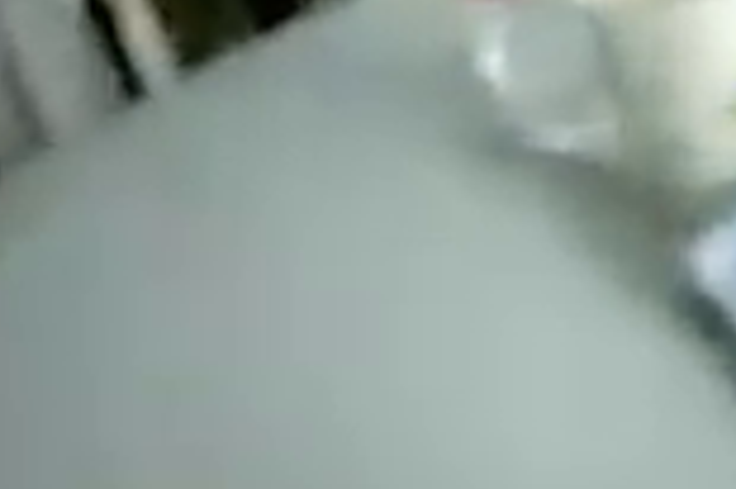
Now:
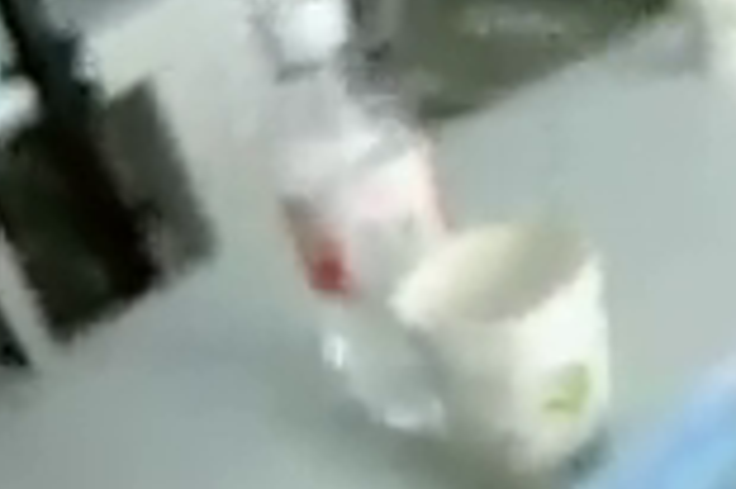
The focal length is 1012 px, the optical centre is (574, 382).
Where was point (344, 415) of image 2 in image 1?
[496, 140]
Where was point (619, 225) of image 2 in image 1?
out of view
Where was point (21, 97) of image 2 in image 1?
out of view
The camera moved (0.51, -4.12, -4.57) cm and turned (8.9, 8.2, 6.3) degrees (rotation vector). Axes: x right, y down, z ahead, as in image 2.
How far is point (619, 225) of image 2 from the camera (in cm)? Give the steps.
In image 1: out of view, so can't triangulate
Estimated depth: about 51.7 cm
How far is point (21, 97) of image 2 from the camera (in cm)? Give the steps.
In image 1: out of view, so can't triangulate
Estimated depth: about 49.9 cm
